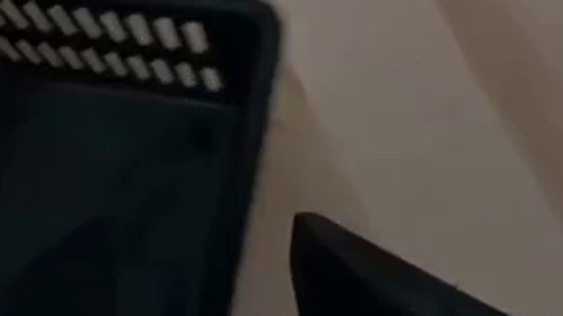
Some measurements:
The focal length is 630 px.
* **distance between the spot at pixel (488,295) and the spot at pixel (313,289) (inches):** 4
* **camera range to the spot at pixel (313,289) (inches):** 4
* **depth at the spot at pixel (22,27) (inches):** 7
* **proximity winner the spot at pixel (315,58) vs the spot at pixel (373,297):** spot at pixel (373,297)
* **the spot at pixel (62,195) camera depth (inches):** 8
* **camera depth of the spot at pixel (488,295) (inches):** 7
